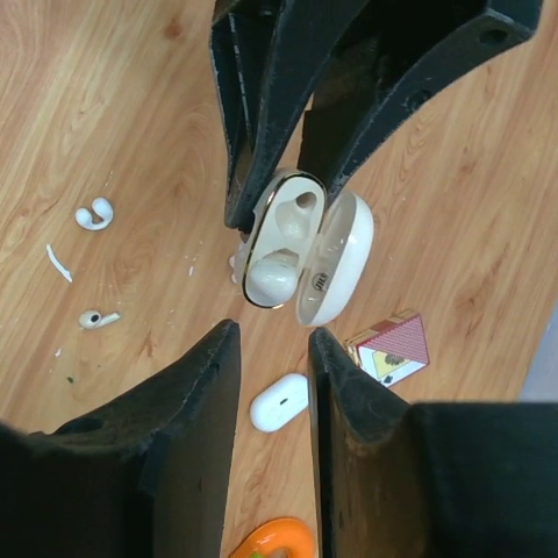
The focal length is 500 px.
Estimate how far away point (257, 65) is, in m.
0.179
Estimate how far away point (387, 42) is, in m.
0.167
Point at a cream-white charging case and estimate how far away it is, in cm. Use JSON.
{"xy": [302, 256], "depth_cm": 18.7}
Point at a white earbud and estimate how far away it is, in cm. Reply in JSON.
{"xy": [100, 204], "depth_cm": 38.9}
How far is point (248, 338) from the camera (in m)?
0.476
